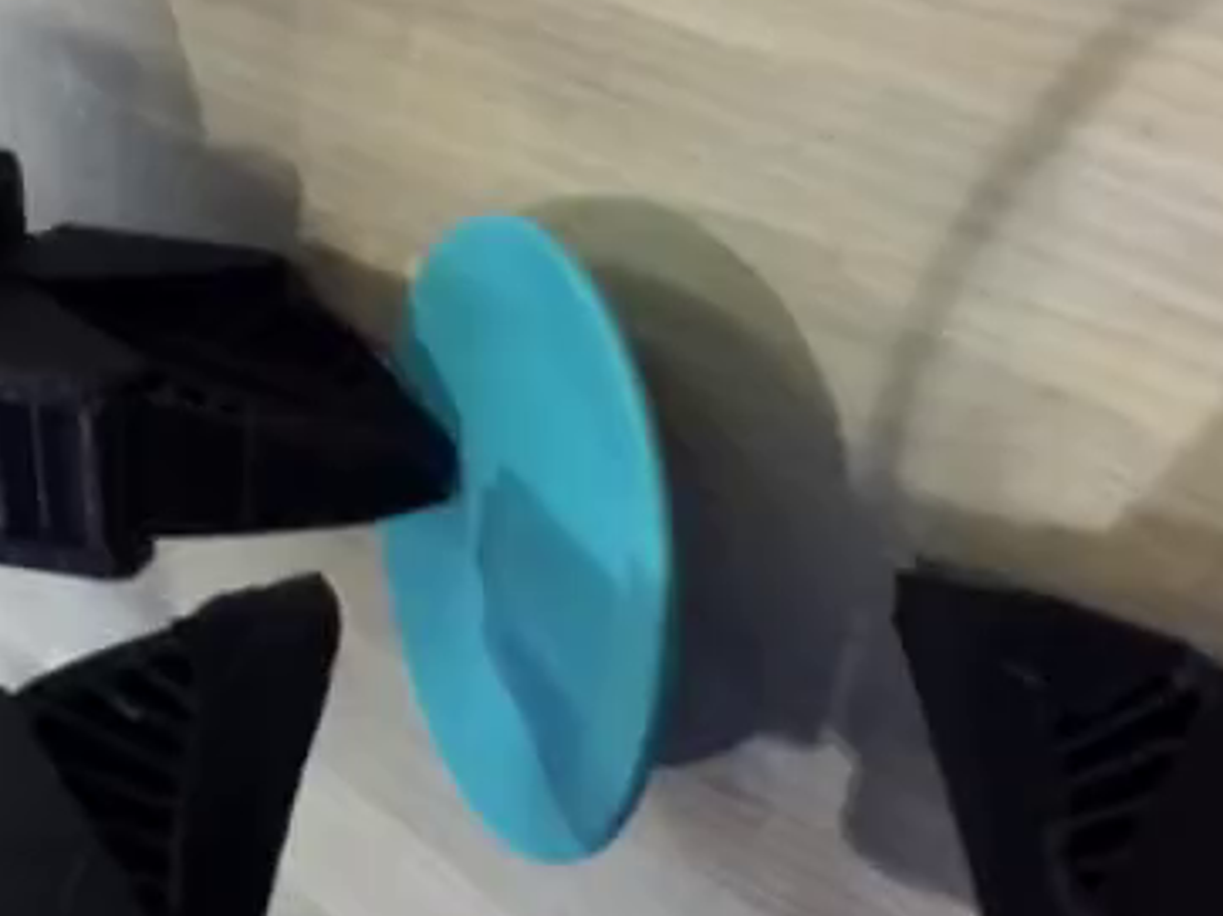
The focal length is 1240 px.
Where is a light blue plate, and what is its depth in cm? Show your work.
Location: (535, 562)
Endpoints: (505, 216), (551, 860)
Size in pixels = √((551 − 505)² + (860 − 216)²) = 646 px
Real size ≈ 11.1 cm
Depth = focal length × real size / size in pixels = 1240 × 11.1 / 646 = 21.3 cm
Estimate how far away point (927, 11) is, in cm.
18.1
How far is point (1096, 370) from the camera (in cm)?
18.0
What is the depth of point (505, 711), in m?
0.23
